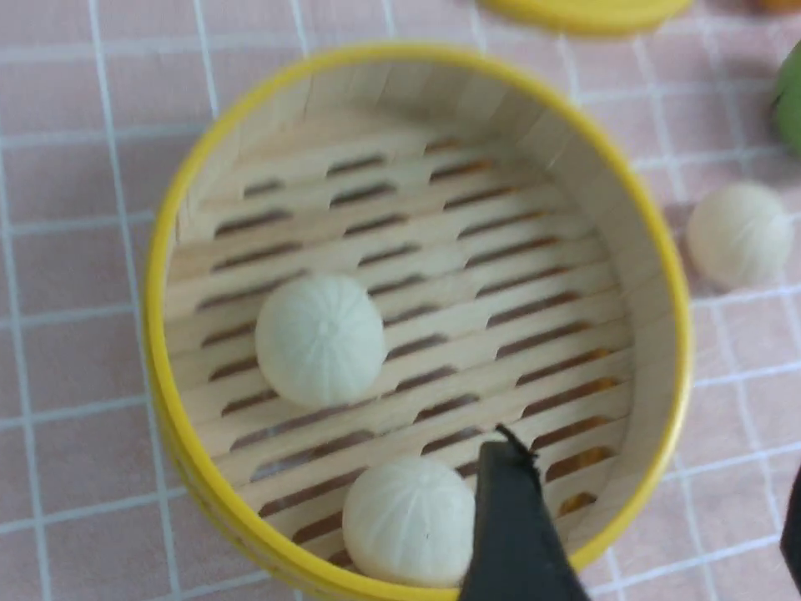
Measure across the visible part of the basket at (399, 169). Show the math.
True span ~ 22.2 cm
Opposite edges: (146, 337), (686, 308)
Span in pixels = sqrt((686 - 146)**2 + (337 - 308)**2) = 541 px
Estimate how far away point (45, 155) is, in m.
0.340
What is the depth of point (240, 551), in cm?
31.2
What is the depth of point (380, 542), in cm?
26.9
